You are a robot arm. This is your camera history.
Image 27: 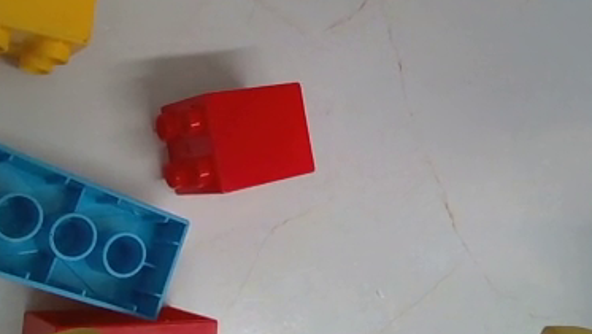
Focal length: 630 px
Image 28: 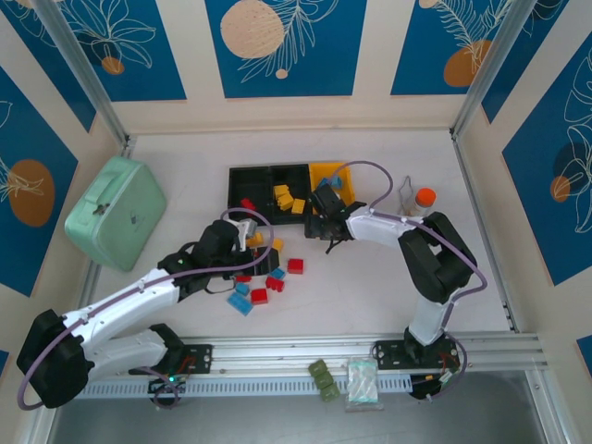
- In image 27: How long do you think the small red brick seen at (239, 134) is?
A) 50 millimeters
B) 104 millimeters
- A
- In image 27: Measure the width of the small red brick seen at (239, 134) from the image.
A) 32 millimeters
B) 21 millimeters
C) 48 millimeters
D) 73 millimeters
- A
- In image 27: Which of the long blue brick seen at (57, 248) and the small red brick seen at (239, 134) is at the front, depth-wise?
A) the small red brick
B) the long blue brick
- B
